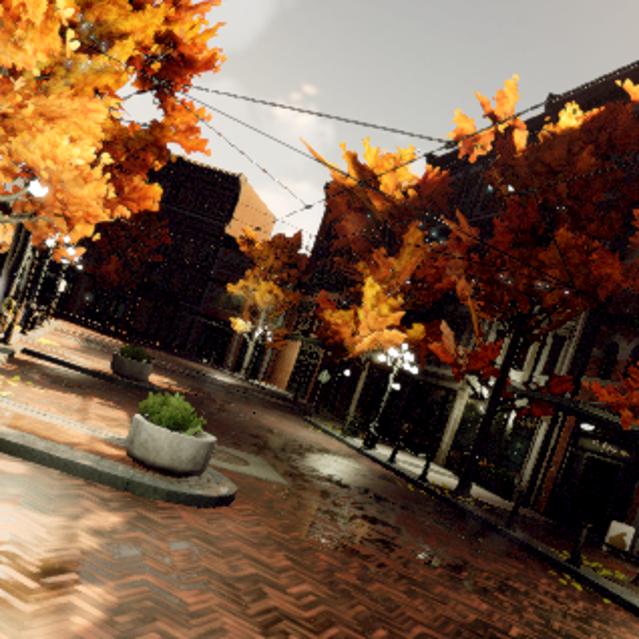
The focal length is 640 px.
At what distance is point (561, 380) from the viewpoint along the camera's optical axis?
54.4 feet

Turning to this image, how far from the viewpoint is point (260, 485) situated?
9.62 m

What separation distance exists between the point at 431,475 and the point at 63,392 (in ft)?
36.5

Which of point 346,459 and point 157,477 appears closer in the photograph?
point 157,477

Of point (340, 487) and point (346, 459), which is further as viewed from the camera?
point (346, 459)

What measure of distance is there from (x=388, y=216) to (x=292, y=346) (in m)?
23.1

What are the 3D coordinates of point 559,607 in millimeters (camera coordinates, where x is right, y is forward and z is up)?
(3202, 7983, -3857)

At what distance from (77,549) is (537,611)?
5526 millimetres

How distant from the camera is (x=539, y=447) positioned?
61.8 ft

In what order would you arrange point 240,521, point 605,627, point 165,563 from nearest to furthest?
1. point 165,563
2. point 240,521
3. point 605,627

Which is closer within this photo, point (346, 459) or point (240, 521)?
point (240, 521)

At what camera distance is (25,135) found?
621cm

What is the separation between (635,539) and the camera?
14.9 metres

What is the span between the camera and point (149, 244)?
49.1m

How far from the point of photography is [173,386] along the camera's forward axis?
2103 cm

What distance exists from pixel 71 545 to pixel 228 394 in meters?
20.7

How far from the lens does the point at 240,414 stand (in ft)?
63.0

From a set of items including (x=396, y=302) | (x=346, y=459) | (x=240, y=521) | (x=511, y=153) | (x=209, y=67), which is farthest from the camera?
(x=396, y=302)

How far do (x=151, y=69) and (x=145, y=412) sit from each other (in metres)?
15.9

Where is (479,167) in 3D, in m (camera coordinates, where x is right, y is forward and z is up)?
(7.38, 30.14, 6.75)

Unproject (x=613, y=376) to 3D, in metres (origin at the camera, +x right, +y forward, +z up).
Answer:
(8.42, 17.81, -1.70)

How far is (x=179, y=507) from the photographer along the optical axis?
22.8 feet

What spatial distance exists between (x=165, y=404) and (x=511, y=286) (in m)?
10.1
